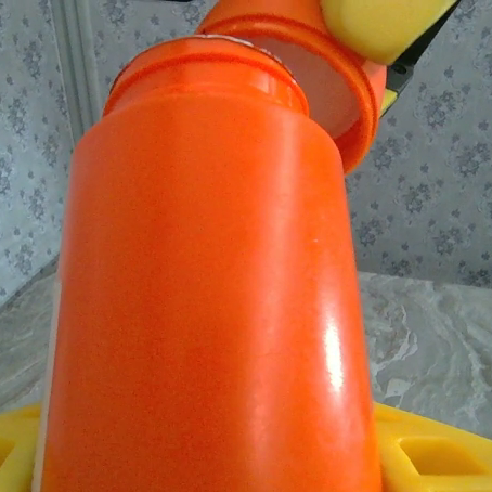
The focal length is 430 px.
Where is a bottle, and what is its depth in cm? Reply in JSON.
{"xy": [208, 303], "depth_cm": 5.2}
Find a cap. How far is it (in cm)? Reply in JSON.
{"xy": [332, 82], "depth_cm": 9.7}
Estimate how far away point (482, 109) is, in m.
0.558
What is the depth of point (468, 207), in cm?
62.2
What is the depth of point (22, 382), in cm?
46.8
